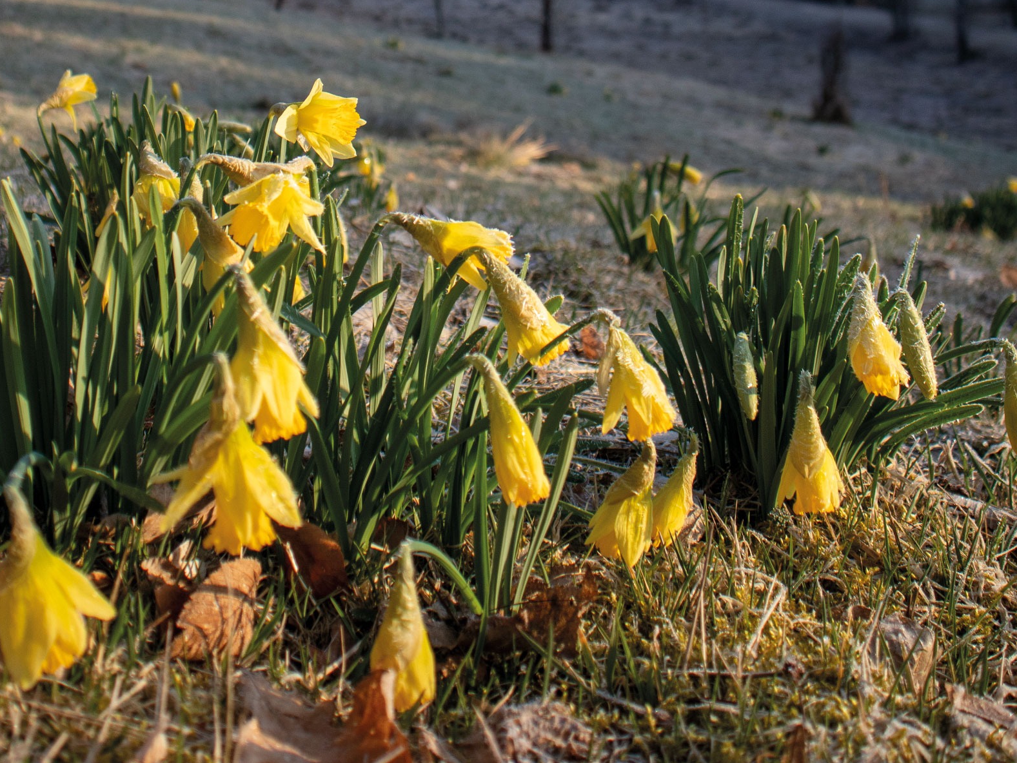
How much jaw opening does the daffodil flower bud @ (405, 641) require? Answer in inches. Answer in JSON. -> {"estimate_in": 0.7}
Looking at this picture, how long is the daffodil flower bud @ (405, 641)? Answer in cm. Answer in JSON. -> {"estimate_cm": 5.3}
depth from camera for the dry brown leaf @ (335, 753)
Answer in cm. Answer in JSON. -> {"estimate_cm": 37.3}
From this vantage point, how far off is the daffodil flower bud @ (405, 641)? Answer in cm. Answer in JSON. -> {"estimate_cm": 36.5}
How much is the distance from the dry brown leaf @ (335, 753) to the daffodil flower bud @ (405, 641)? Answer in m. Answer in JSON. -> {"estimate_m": 0.047}
